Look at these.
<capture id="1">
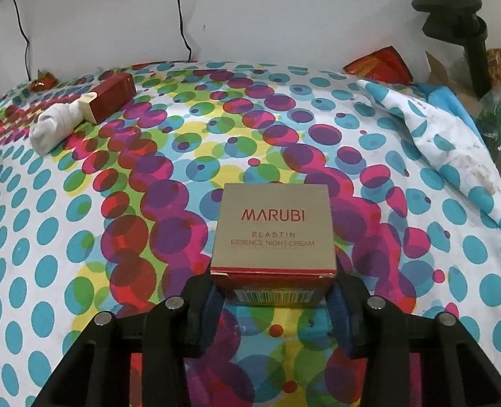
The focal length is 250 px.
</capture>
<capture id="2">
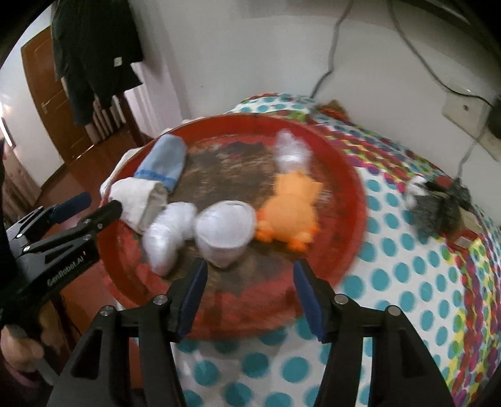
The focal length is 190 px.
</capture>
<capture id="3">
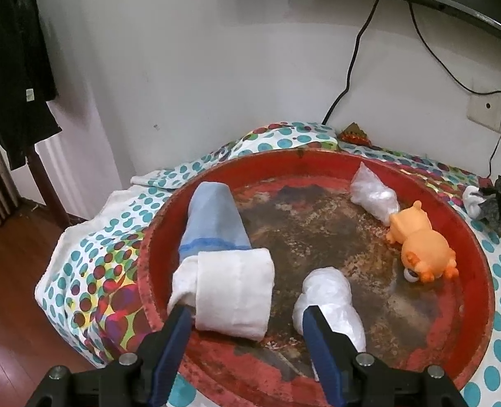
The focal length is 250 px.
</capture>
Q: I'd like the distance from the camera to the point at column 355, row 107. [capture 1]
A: 8.5in
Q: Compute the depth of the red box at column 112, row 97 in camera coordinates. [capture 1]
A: 8.2in
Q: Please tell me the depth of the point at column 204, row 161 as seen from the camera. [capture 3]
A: 23.7in
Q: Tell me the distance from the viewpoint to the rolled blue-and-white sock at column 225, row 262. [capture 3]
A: 6.2in
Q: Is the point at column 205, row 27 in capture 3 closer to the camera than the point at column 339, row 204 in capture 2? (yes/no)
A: No
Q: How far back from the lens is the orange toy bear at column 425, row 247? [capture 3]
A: 6.9in
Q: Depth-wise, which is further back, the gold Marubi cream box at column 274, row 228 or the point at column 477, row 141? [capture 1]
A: The point at column 477, row 141
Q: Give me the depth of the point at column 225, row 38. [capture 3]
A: 17.7in
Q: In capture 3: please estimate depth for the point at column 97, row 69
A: 23.4in
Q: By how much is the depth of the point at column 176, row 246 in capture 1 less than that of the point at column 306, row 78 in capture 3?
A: 12.3in
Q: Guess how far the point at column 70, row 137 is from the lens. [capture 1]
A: 7.9in
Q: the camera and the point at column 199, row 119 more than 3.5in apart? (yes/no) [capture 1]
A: Yes
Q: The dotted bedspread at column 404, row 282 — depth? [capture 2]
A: 6.1in
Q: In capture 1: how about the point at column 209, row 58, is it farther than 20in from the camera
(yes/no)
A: No
